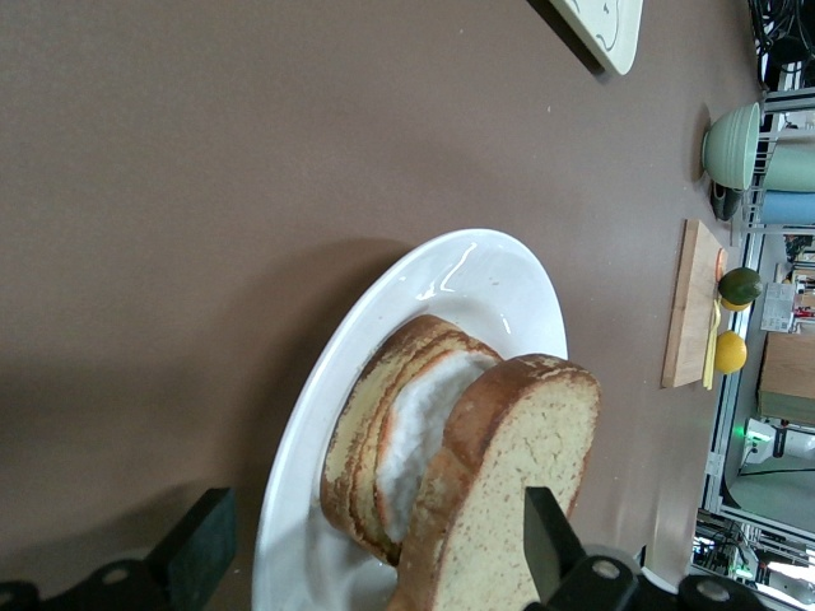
how far ahead along the gripper direction is the plate @ [476, 279]
2.9 inches
Determine the vertical component, in the gripper camera image, of the plate @ [476, 279]'s offset from the gripper's pointing line.
up by 2.8 inches
So is the plate @ [476, 279] left of the fingers, or right of them?
right
